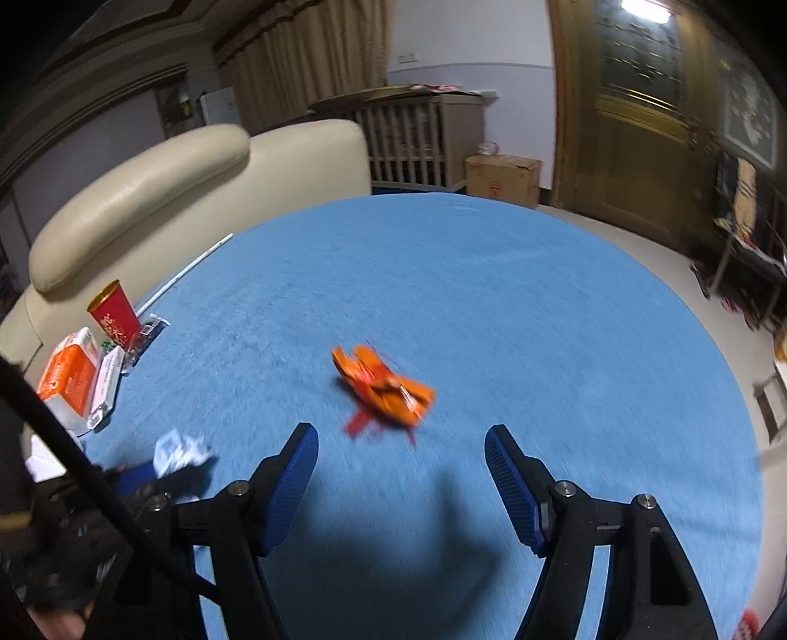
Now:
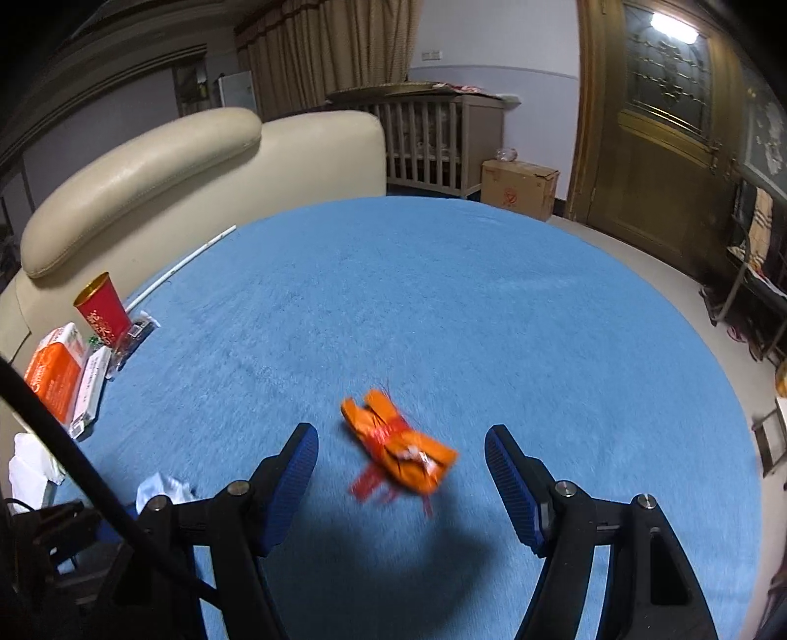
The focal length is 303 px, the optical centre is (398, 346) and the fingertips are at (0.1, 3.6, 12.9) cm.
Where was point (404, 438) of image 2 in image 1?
[386, 378]
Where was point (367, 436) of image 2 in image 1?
[356, 379]
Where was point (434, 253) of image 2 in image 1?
[414, 239]
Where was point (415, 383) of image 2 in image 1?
[398, 342]
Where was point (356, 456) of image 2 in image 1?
[348, 404]
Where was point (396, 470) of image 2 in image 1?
[380, 403]
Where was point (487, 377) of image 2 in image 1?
[462, 333]
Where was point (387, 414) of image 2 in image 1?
[373, 362]
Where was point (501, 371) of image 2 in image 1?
[475, 328]
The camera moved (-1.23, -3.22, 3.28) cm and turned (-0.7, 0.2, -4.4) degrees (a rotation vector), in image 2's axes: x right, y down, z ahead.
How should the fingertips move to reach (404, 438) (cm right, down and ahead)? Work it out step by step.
In image 1: (386, 378)
Lens distortion: small
Corrected for the turn = (386, 378) rotated by (0.7, -0.2, 4.4) degrees = (383, 373)
Disparity in y = 373 − 438 = -65 px
Pixels from centre = 373 − 346 = 27 px
Depth = (focal length × move down − pixels from centre × move ahead) ÷ disparity = (303 × (-3.22) − 27 × 3.28) ÷ (-65) = (-975.66 − 88.56) ÷ (-65) = -1064.22 ÷ (-65) = 16.4 cm
Right of the camera ≈ 0.3 cm
Down from the camera ≈ 5.1 cm
From the fingertips = (right, down, depth) − fingertips = (0.3, 5.1, 16.4) − (0.1, 3.6, 12.9) = (0.2, 1.5, 3.5) cm
Between the fingers? no
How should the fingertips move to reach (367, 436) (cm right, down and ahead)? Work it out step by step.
In image 1: (356, 379)
Lens distortion: small
Corrected for the turn = (356, 379) rotated by (0.7, -0.2, 4.4) degrees = (353, 372)
Disparity in y = 372 − 436 = -64 px
Pixels from centre = 372 − 346 = 26 px
Depth = (focal length × move down − pixels from centre × move ahead) ÷ disparity = (303 × (-3.22) − 26 × 3.28) ÷ (-64) = (-975.66 − 85.28) ÷ (-64) = -1060.94 ÷ (-64) = 16.6 cm
Right of the camera ≈ -1.7 cm
Down from the camera ≈ 5.1 cm
From the fingertips = (right, down, depth) − fingertips = (-1.7, 5.1, 16.6) − (0.1, 3.6, 12.9) = (-1.8, 1.5, 3.7) cm
Between the fingers? no
